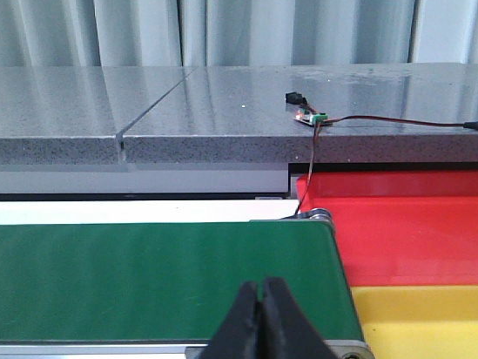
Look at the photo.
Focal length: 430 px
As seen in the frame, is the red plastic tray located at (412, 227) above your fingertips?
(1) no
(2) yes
2
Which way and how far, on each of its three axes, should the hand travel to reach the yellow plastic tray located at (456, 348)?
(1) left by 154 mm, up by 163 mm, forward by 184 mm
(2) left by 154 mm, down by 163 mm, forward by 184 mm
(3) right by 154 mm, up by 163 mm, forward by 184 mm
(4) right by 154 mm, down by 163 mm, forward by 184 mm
4
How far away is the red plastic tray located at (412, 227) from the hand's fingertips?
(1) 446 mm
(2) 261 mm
1
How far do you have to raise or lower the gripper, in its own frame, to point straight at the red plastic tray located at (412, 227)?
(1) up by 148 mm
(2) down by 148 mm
2
